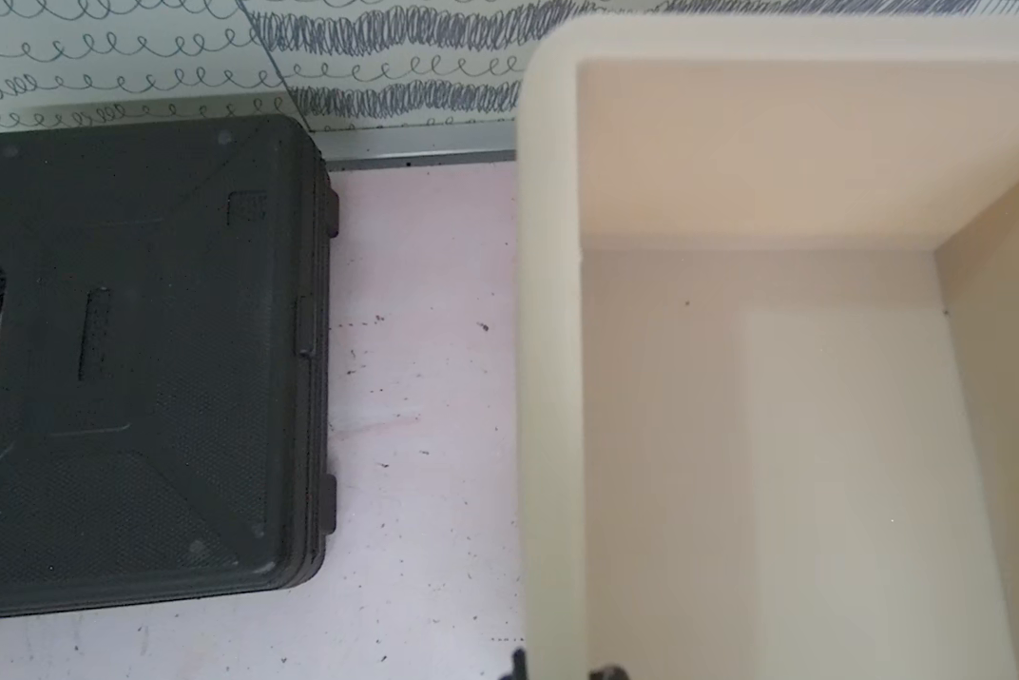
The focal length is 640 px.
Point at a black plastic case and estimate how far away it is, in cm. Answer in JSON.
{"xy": [118, 469], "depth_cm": 29.0}
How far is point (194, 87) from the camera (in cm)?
38.8
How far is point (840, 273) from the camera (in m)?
0.172
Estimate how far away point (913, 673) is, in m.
0.148
